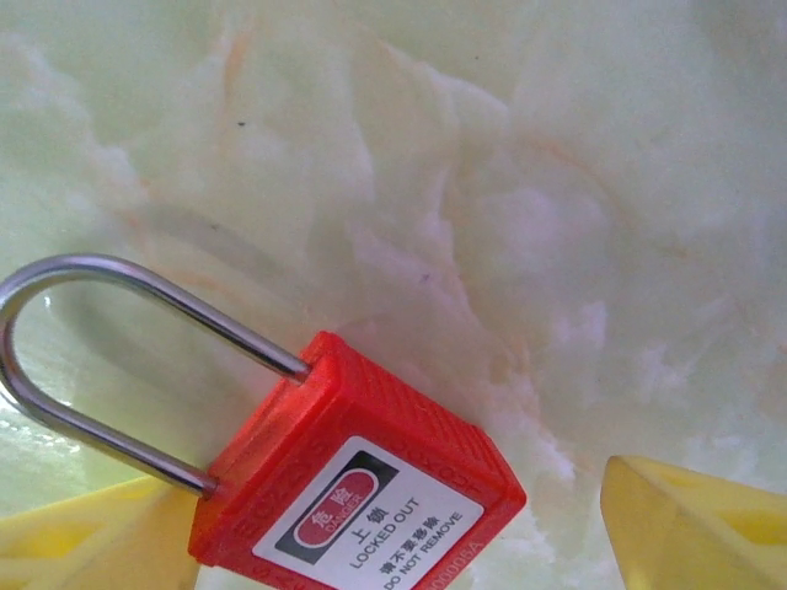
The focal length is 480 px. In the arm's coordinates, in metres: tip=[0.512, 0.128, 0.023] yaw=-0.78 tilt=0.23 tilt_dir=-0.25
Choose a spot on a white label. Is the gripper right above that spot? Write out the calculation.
White label: at (373, 523)
Going straight down, the gripper lands at: (405, 483)
Offset right in the image ≈ -0.008 m
Offset up in the image ≈ 0.001 m
Image right, in the arm's axes = (cos(yaw), sin(yaw)) = (cos(-0.78), sin(-0.78)) = (0.711, -0.703)
Image up, in the arm's axes = (-sin(yaw), cos(yaw)) = (0.703, 0.711)
Move = offset right × image right + offset up × image up = -0.008 × (0.711, -0.703) + 0.001 × (0.703, 0.711) = (-0.005, 0.006) m
New position = tip + move = (0.512, 0.128) + (-0.005, 0.006) = (0.507, 0.134) m
Length of the move = √((-0.005)² + 0.006²) = 0.008 m
Lined up (within 0.02 m)? 0.008 < 0.02, so yes
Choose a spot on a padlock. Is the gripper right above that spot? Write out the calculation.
Padlock: at (353, 484)
Going straight down, the gripper lands at: (405, 483)
Offset right in the image ≈ -0.011 m
Offset up in the image ≈ 0.010 m
Image right, in the arm's axes = (cos(yaw), sin(yaw)) = (cos(-0.78), sin(-0.78)) = (0.711, -0.703)
Image up, in the arm's axes = (-sin(yaw), cos(yaw)) = (0.703, 0.711)
Move = offset right × image right + offset up × image up = -0.011 × (0.711, -0.703) + 0.010 × (0.703, 0.711) = (-0.001, 0.015) m
New position = tip + move = (0.512, 0.128) + (-0.001, 0.015) = (0.511, 0.143) m
Length of the move = √((-0.001)² + 0.015²) = 0.015 m
Lined up (within 0.02 m)? 0.015 < 0.02, so yes
